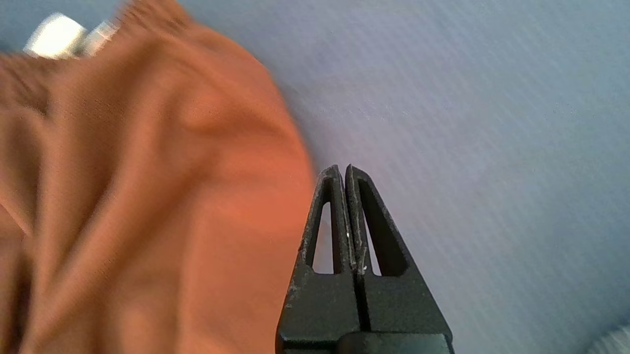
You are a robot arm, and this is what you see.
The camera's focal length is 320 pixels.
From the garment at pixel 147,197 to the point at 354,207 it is 0.125 m.
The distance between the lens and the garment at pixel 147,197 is 0.172 m.
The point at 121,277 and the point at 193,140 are 0.088 m apart.
